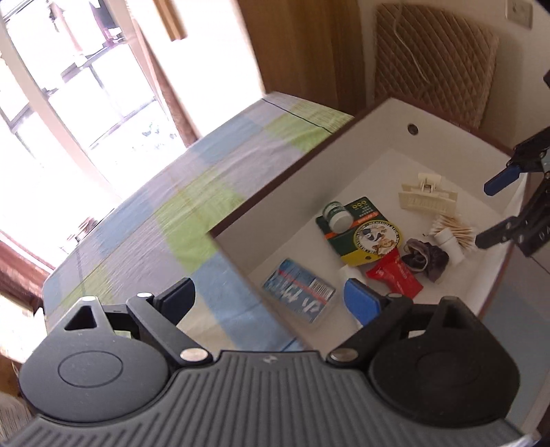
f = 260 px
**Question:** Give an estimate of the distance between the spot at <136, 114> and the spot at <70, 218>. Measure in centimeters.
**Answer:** About 170.4 centimeters, straight-line.

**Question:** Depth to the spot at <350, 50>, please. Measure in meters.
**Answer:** Around 0.745 meters.

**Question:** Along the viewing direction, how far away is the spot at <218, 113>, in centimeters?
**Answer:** 96.3 centimeters or so.

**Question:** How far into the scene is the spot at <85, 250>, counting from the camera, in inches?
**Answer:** Roughly 18.3 inches.

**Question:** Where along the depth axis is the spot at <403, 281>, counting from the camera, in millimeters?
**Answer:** Around 257 millimeters.

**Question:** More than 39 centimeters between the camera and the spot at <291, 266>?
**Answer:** no

